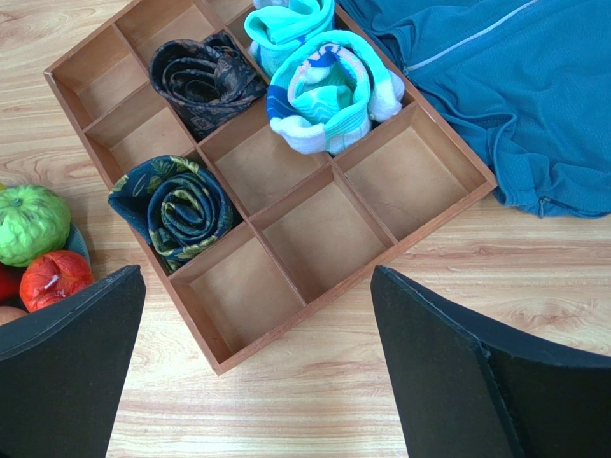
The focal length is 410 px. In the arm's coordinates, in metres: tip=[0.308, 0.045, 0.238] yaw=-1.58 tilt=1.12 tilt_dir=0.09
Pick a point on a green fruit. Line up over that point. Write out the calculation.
Green fruit: pixel (23, 224)
Where the gripper would land: (305, 299)
Error right in the picture ≈ -0.230 m
Error up in the picture ≈ 0.063 m
Picture right, in the arm's axes = (cos(yaw), sin(yaw)) = (cos(-1.58), sin(-1.58)) = (-0.009, -1.000)
Picture up, in the arm's axes = (-sin(yaw), cos(yaw)) = (1.000, -0.009)
Move = error right × picture right + error up × picture up = -0.230 × (-0.009, -1.000) + 0.063 × (1.000, -0.009) = (0.065, 0.229) m
New position = tip + move = (0.308, 0.045) + (0.065, 0.229) = (0.373, 0.274) m
Length of the move = √(0.065² + 0.229²) = 0.238 m
Lined up already (within 0.02 m)? 0.238 ≥ 0.02, so no
